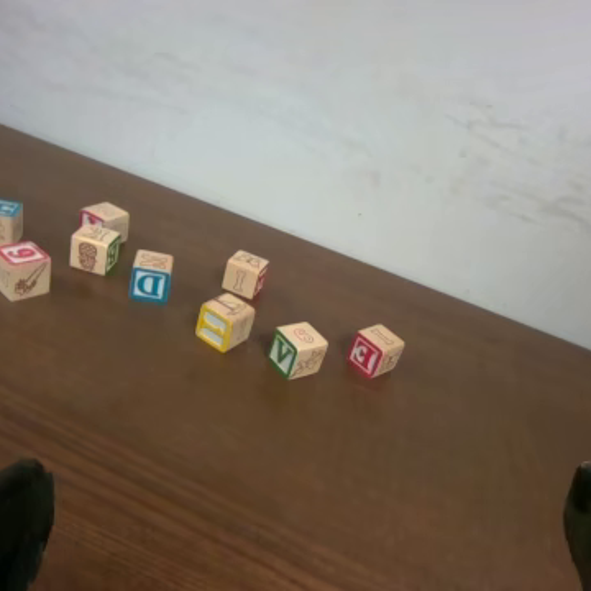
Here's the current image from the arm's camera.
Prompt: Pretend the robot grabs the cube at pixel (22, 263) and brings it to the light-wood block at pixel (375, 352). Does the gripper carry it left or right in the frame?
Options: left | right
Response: right

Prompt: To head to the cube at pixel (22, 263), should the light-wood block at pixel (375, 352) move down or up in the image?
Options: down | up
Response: up

